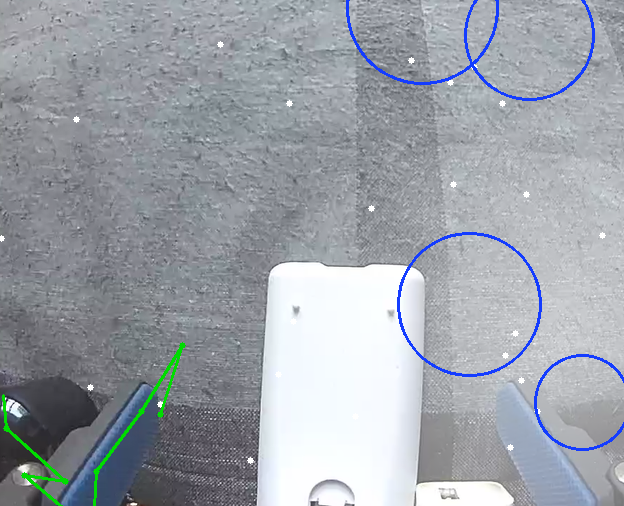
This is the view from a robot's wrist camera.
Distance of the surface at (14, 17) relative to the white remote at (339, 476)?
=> around 306 mm
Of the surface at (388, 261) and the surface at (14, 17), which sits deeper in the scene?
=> the surface at (14, 17)
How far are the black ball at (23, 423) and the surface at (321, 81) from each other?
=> around 153 mm
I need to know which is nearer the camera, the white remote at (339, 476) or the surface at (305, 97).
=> the white remote at (339, 476)
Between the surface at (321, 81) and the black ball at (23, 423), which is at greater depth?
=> the surface at (321, 81)
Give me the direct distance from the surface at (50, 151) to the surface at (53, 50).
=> around 70 mm
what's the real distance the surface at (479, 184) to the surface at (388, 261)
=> around 40 mm
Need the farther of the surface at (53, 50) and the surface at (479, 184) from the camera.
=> the surface at (53, 50)
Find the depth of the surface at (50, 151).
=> around 160 mm
